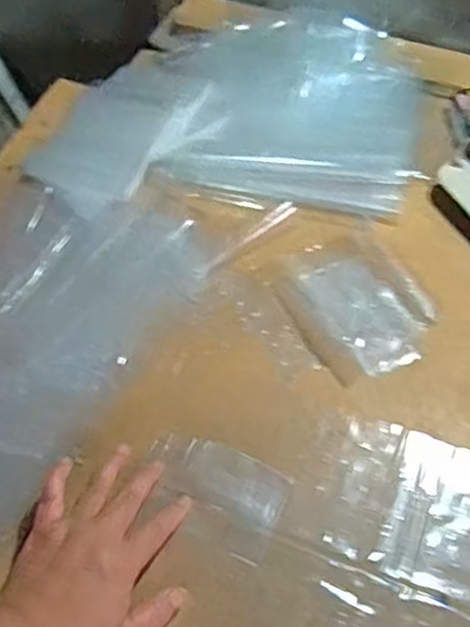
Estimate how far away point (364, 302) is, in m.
0.600
